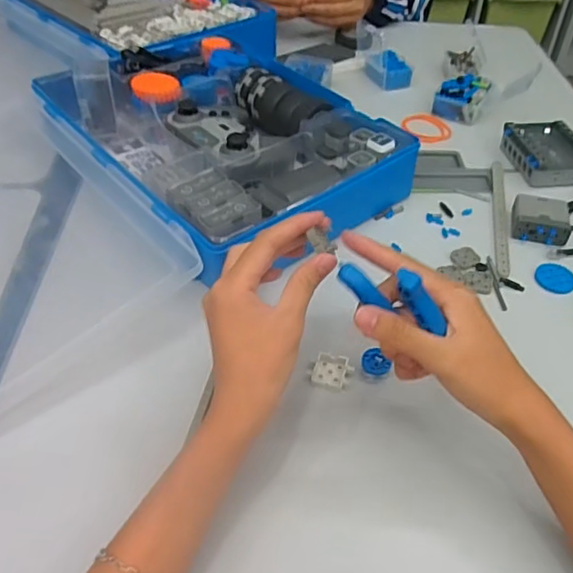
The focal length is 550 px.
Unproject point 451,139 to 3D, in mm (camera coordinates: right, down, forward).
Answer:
(213, -188, 697)

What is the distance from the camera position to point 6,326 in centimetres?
48.1

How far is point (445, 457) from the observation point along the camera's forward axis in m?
0.384

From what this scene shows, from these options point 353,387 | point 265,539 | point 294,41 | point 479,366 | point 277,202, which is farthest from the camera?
point 294,41

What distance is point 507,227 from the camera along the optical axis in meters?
0.566

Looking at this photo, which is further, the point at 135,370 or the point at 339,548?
the point at 135,370

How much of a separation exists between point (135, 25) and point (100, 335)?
50.9cm

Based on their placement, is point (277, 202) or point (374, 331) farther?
point (277, 202)

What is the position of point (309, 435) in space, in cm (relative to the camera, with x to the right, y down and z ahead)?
(1.8, 11.1, 40.0)

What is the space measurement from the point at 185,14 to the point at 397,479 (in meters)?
0.702

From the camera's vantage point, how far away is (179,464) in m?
0.315

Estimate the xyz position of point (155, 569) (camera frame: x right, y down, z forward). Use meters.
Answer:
(-0.070, 0.152, 0.294)

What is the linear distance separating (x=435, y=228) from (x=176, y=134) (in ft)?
0.979

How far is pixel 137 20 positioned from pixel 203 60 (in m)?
0.153

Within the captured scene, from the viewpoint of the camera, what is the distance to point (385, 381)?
0.439m

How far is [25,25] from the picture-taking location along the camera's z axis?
833 mm

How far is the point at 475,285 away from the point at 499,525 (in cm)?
23.3

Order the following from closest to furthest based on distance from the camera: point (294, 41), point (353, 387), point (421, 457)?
1. point (421, 457)
2. point (353, 387)
3. point (294, 41)

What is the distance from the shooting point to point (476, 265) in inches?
20.72

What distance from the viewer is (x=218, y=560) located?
340 mm

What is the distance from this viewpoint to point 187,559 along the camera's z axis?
309mm

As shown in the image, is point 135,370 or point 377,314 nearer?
point 377,314

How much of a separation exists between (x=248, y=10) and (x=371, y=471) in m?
0.705
